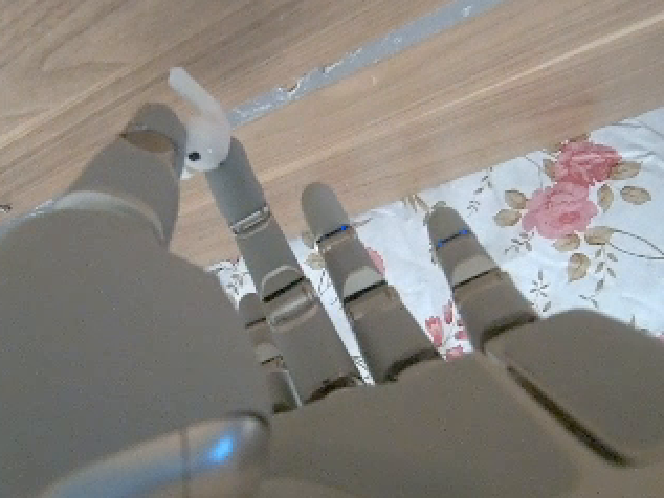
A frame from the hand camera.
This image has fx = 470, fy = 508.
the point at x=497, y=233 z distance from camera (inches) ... 19.7
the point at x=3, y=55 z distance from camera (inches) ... 7.8
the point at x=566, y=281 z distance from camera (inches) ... 18.7
